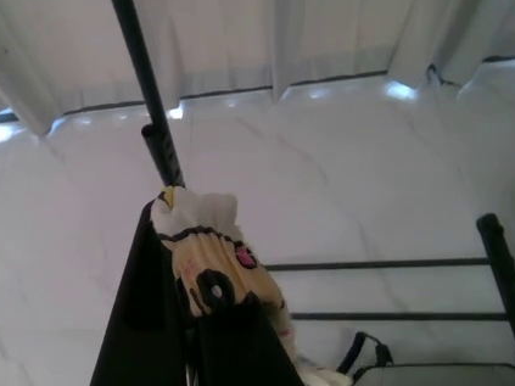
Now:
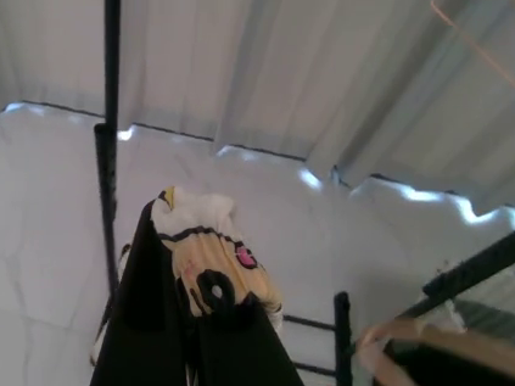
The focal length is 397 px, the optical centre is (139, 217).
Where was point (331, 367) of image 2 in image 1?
[498, 309]
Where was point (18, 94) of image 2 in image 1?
[59, 108]
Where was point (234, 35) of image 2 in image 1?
out of view
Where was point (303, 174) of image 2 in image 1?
[390, 89]
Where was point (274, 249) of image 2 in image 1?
[381, 186]
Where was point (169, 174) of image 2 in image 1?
[234, 141]
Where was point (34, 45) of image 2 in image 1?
[56, 56]
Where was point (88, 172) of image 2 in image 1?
[149, 166]
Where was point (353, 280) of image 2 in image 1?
[499, 197]
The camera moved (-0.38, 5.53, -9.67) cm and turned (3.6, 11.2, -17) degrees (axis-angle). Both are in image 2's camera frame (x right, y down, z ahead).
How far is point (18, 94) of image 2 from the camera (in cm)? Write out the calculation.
In image 1: (59, 108)
Lens distortion: small
Corrected for the turn = (59, 108) rotated by (-3.6, -11.2, 17) degrees = (11, 98)
Shift in x = 11 − 18 = -7 px, too small to triangulate
Depth by eye ≈ 167.2 cm
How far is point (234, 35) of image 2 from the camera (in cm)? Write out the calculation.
In image 1: out of view, so can't triangulate
Depth by eye ≈ 127.6 cm
